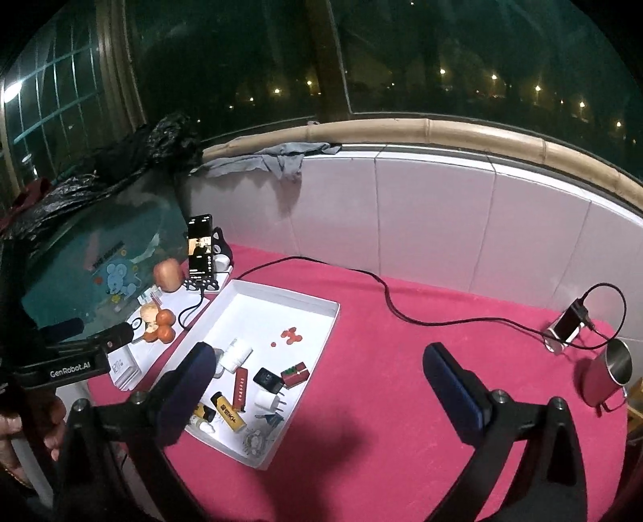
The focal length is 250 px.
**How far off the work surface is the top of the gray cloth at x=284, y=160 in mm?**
263

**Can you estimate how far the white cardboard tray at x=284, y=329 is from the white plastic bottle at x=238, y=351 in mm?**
98

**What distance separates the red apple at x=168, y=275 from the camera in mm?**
548

